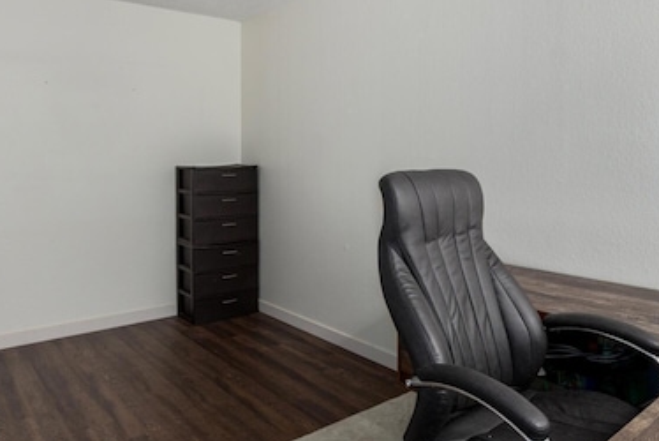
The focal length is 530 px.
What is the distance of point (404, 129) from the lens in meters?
3.08

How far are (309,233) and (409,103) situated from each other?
1354 mm

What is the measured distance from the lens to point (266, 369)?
3363 mm

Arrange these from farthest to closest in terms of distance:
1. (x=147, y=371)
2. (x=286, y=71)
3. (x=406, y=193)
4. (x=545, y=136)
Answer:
1. (x=286, y=71)
2. (x=147, y=371)
3. (x=545, y=136)
4. (x=406, y=193)

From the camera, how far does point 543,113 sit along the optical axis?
7.70 ft

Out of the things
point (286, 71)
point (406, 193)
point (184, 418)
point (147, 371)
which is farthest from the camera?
point (286, 71)

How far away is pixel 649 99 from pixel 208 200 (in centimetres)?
311

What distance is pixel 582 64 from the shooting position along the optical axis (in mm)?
2167

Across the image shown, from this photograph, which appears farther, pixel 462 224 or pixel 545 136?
pixel 545 136

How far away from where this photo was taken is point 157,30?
13.6 ft

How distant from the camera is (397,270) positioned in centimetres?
161

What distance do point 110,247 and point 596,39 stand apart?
3.58m

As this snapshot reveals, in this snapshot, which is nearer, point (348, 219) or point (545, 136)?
point (545, 136)

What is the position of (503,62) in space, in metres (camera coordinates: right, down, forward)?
(0.85, -0.77, 2.49)

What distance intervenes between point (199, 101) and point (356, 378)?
256 centimetres

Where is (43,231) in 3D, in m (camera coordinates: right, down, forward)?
(-1.97, 0.06, 3.91)

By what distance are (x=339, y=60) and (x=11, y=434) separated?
2659 millimetres

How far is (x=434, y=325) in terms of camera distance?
1.56 m

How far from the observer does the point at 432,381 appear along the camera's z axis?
141 centimetres

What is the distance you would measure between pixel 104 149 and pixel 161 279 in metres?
1.11

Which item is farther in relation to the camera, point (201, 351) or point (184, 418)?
point (201, 351)

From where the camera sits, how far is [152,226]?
14.3 feet

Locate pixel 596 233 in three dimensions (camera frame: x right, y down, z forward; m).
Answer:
(1.14, 0.05, 2.21)
